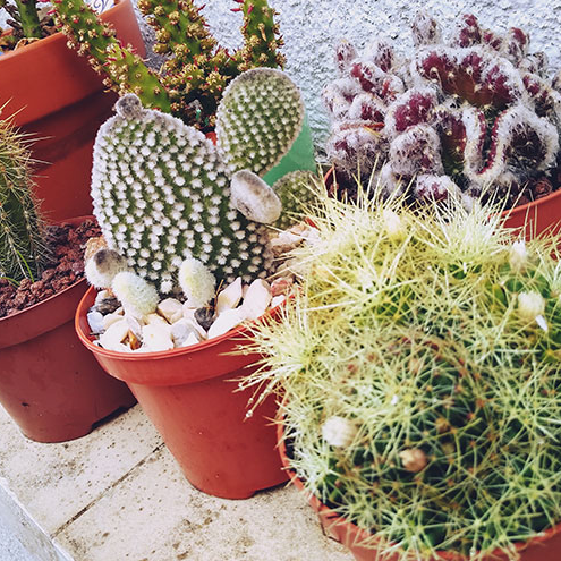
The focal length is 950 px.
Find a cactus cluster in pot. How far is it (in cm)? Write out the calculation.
Location: (193, 206)
Endpoints: (118, 347), (265, 68)
Span in pixels = sqrt((265 - 118)**2 + (347 - 68)**2) = 315 px
Real span ~ 12.5 cm
Depth = focal length * real span / span in pixels = 950 * 12.5 / 315 = 37.7 cm
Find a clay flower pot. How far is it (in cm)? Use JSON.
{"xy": [25, 95], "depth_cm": 48.4}
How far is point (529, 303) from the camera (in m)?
0.277
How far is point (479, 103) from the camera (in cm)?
36.9
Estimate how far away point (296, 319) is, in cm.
30.6
